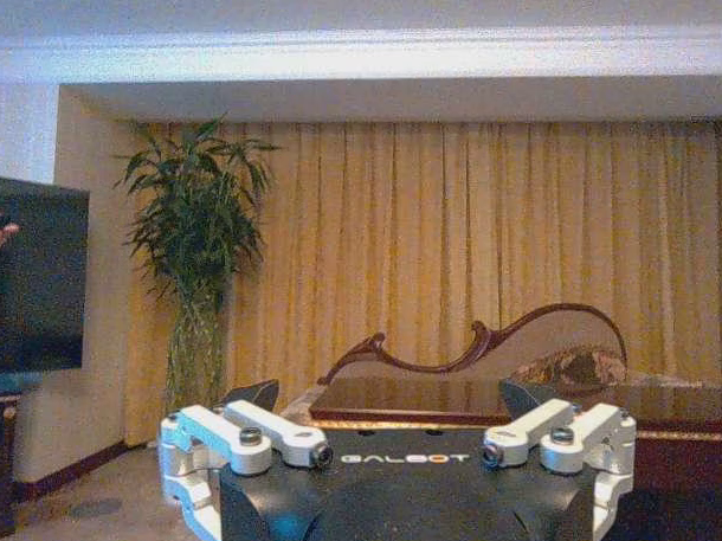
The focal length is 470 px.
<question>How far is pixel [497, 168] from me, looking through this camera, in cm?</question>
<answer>325.1 centimeters</answer>
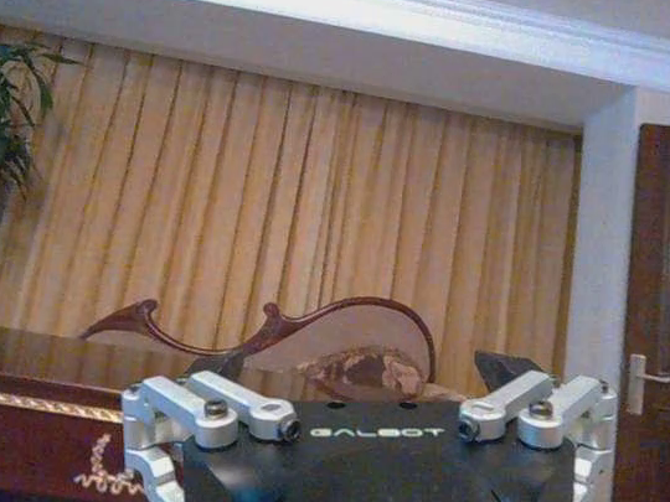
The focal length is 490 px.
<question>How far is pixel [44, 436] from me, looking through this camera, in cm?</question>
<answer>65.8 centimeters</answer>
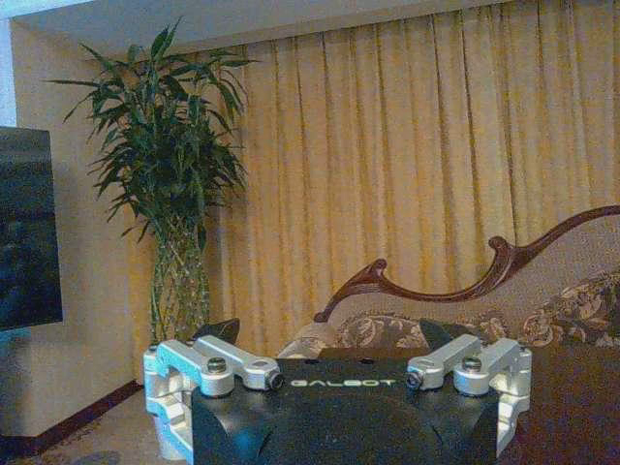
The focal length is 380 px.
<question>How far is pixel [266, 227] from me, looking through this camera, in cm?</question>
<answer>256.2 centimeters</answer>
